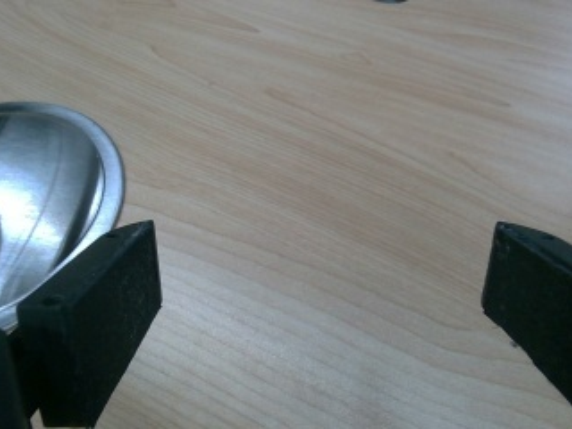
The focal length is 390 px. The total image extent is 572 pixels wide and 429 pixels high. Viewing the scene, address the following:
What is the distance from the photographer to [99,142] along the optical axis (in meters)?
0.215

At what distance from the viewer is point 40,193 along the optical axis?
0.197 metres

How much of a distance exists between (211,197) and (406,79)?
15.1 centimetres

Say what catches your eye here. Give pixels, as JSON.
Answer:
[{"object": "round mirror-bright steel base dish", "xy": [8, 224]}]

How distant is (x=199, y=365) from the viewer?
15.8cm

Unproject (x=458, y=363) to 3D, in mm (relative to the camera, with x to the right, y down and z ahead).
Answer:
(71, 62, 160)

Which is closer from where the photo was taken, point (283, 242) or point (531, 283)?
point (531, 283)

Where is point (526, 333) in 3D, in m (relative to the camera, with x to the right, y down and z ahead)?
(0.051, 0.025, 0.082)

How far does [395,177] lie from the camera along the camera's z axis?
21.0cm

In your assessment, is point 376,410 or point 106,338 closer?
point 106,338

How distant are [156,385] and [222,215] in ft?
0.269

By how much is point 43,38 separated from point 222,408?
276 millimetres

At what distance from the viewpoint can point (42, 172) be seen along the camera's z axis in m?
0.204

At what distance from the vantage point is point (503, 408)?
151mm

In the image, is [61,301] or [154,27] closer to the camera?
[61,301]

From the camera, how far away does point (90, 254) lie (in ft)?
0.255

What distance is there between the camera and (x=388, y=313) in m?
0.170

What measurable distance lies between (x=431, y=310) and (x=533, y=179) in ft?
0.336
